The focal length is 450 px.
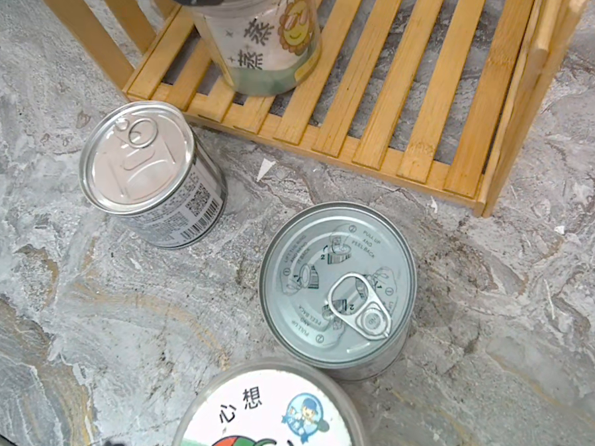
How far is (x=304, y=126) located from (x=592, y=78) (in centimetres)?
21.4

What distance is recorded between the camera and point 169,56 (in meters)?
0.367

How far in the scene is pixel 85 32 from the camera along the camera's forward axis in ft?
1.054

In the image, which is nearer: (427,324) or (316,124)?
(427,324)

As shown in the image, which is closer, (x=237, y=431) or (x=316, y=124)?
(x=237, y=431)

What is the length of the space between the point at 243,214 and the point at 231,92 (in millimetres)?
88

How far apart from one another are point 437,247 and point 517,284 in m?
0.054

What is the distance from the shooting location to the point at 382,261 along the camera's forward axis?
0.210 meters

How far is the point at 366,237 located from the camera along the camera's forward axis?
0.707 ft

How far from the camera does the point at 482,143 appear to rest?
0.282m

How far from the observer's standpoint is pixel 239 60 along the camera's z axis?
0.302m

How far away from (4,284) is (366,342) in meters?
0.288

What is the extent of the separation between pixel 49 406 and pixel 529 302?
31.4cm

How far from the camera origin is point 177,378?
29.4 cm

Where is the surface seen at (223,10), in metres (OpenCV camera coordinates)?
(-0.042, -0.117, 0.266)

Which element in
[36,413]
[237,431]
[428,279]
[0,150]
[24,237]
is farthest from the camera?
[0,150]

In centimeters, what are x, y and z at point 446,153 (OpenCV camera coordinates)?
(10.7, -4.6, 30.8)

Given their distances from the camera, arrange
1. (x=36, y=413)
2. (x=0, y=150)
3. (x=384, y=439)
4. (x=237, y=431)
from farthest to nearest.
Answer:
1. (x=0, y=150)
2. (x=36, y=413)
3. (x=384, y=439)
4. (x=237, y=431)

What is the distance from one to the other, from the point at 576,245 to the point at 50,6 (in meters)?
0.363

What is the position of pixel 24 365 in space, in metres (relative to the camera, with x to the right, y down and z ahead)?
(-0.185, 0.091, 0.322)

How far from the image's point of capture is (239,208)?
0.330 metres

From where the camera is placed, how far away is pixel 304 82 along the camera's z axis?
1.084ft

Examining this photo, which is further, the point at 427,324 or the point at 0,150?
the point at 0,150
